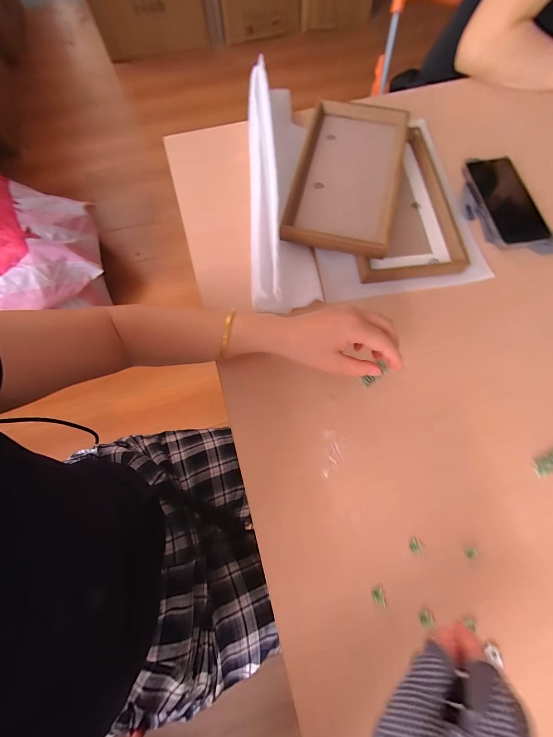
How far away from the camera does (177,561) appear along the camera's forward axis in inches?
14.99

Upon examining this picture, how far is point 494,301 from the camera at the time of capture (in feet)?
1.293

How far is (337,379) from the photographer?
357mm

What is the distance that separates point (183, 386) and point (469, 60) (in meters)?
1.103

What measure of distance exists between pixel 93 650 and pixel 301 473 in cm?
28.8

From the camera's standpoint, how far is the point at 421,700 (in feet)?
0.641

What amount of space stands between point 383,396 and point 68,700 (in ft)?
1.472

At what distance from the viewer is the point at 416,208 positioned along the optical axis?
432 millimetres

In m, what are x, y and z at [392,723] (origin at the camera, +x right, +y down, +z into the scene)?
(0.078, 0.238, 0.195)

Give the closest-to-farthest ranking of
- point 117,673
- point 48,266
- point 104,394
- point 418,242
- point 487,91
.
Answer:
1. point 117,673
2. point 418,242
3. point 487,91
4. point 48,266
5. point 104,394

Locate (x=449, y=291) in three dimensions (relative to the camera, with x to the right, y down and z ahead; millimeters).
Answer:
(238, -107, 399)

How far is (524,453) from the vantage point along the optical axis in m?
0.347

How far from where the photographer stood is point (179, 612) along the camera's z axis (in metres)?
0.363

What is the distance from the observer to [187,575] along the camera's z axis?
14.87 inches

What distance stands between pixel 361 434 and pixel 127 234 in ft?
4.529

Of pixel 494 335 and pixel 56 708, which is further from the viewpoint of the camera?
pixel 494 335

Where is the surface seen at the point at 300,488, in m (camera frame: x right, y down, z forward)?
(0.028, 0.139, 0.337)

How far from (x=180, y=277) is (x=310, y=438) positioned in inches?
41.56

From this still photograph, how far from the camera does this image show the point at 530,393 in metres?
0.367

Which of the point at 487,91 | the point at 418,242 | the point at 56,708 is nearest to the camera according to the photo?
the point at 56,708

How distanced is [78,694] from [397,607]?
32.8 cm

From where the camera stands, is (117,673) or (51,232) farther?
(51,232)
